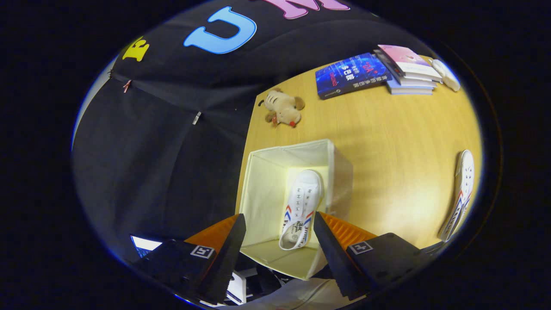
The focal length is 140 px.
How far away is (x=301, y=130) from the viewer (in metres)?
0.466

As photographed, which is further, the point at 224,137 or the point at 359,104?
the point at 224,137

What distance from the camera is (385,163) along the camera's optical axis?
264mm

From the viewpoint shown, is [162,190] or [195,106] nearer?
[162,190]

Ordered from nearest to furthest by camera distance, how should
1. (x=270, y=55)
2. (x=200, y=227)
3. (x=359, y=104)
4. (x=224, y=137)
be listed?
(x=359, y=104), (x=270, y=55), (x=200, y=227), (x=224, y=137)

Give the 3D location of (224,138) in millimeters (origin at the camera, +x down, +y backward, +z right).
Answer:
(-177, -944, -396)

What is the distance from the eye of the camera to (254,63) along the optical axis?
55.3 cm

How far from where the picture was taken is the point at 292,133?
487mm

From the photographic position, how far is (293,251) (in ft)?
0.857

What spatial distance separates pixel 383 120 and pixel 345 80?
0.617ft

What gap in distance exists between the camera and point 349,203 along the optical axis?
27.9 cm

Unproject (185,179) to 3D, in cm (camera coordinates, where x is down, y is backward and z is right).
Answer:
(14.0, -74.7, -59.5)

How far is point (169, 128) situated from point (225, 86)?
490mm

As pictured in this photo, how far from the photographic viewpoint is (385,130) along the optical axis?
0.918 feet

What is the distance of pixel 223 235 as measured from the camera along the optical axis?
0.094 meters

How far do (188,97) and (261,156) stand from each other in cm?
86.4

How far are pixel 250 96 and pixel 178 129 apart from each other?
1.806 feet

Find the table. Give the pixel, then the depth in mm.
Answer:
[387, 142], 272 mm
